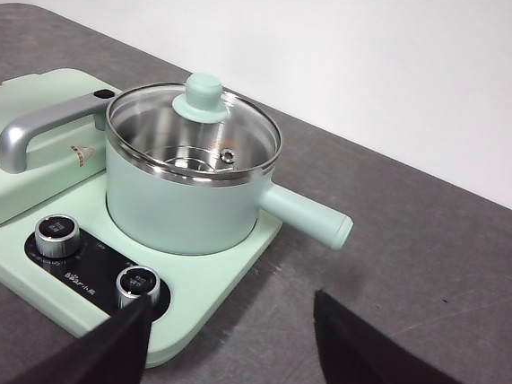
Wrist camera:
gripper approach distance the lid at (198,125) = 27.7 centimetres
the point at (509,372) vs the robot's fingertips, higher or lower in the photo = lower
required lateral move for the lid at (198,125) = left
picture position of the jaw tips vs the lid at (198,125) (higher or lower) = lower
